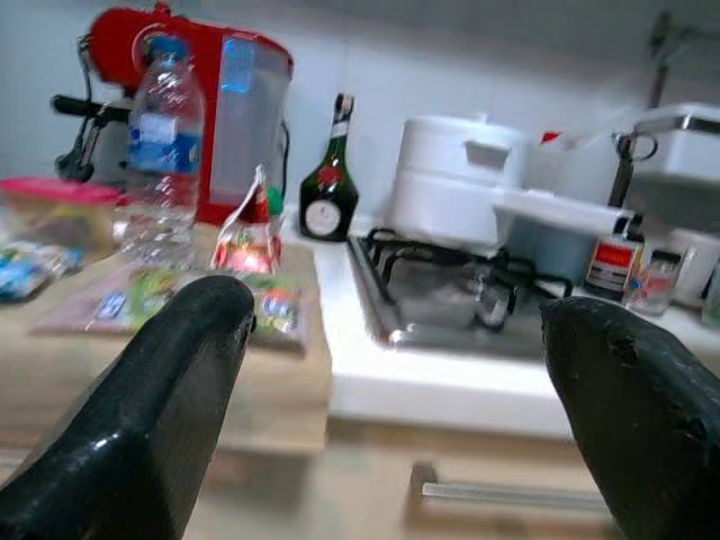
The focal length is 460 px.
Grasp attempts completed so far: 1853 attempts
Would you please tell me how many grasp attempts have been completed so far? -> So far, 1853 grasp attempts have been completed.
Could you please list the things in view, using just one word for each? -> Bottles, pots, stove, packets, drawer, counter, appliance, gripper
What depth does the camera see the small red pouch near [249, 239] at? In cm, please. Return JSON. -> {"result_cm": 42.1}
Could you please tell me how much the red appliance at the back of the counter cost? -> I'm sorry, but the photo can't tell me what the red appliance cost.
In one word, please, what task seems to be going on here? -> Unclear
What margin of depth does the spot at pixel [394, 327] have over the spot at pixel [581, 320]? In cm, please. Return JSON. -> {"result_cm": 28.4}
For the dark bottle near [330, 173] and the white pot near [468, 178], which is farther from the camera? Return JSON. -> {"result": "dark bottle"}
